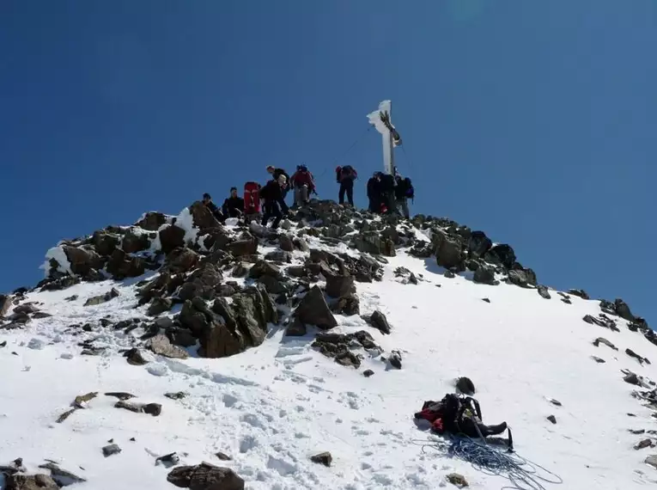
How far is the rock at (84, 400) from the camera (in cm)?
739.6
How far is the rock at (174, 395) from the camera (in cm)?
832.8
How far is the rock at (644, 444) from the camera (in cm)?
886.7
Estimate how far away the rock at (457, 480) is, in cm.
705.1
